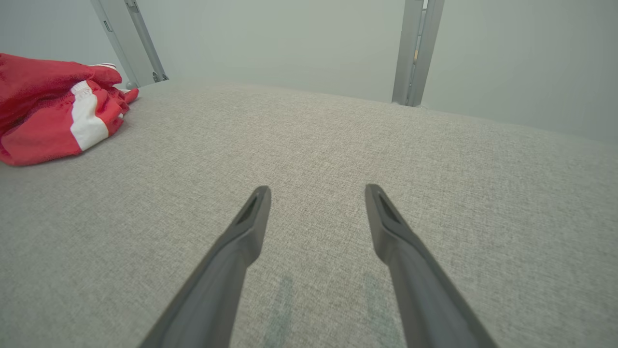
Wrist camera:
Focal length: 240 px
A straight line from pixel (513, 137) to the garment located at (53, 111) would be 56 cm long.
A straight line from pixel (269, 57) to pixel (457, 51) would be 50 cm long.
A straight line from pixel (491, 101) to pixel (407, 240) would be 61 cm long.
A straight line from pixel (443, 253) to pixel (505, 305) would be 4 cm long.
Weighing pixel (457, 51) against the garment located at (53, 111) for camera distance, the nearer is the garment located at (53, 111).
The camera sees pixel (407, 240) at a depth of 8 cm.
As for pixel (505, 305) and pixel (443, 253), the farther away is pixel (443, 253).
